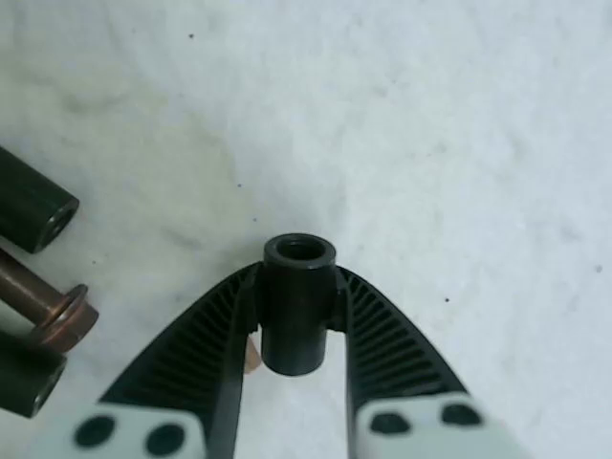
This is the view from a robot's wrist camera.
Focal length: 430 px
What's the actual width across the sleeve? I need it in cm. No need to be exact. Answer: 2
Give the true size of the sleeve along its longest axis. I need it in cm. No need to be exact. Answer: 4
